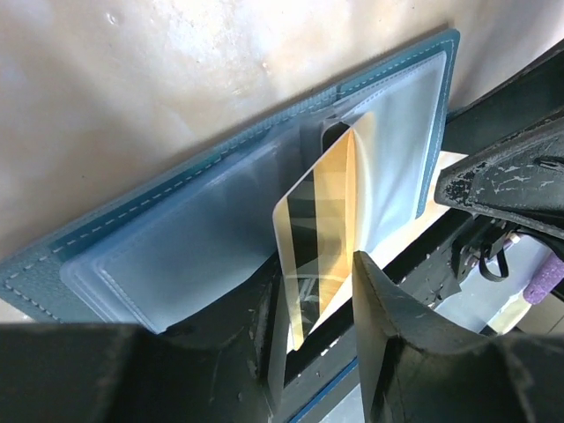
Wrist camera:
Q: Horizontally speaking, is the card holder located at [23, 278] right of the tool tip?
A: No.
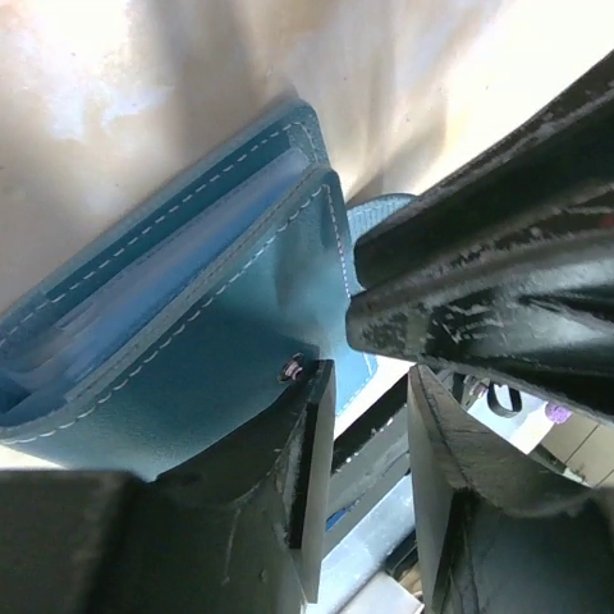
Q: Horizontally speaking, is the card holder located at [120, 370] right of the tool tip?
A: No.
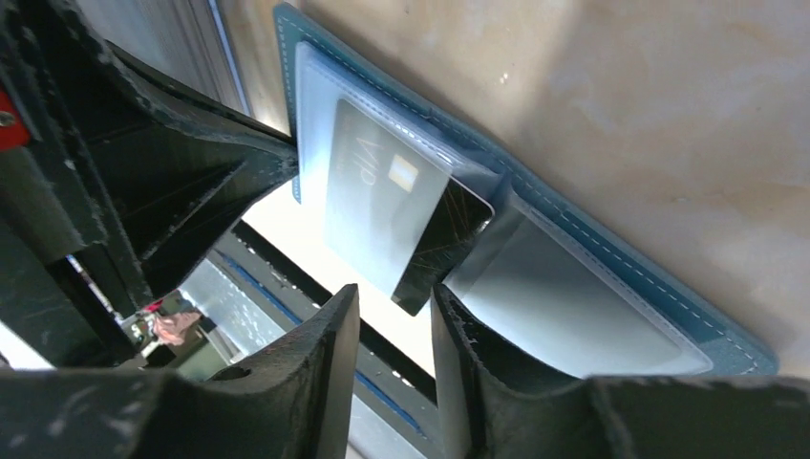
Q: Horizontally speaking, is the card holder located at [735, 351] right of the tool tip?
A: Yes.
